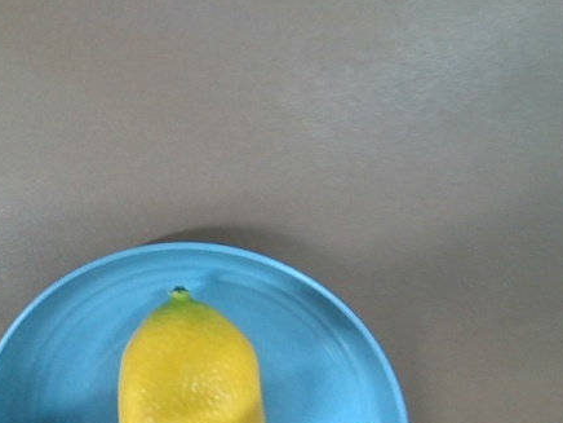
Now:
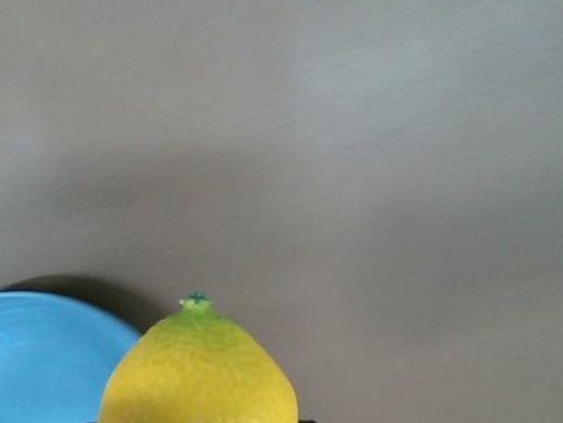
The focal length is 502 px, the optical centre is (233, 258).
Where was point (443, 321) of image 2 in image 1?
out of view
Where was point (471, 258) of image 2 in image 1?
out of view
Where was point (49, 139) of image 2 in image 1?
[184, 46]
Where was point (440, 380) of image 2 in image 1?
out of view
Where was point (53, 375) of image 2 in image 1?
hidden
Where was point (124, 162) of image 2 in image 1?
[283, 68]
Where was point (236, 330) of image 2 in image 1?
moved
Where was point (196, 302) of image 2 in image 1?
moved
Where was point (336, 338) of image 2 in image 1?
out of view
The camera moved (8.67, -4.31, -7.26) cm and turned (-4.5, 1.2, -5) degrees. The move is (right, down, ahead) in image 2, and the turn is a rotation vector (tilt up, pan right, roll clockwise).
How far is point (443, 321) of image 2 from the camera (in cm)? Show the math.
Match in image 1: out of view, so can't triangulate
Depth by eye: about 30.0 cm
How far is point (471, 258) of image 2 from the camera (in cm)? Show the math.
Match in image 1: out of view, so can't triangulate
Depth by eye: about 29.0 cm
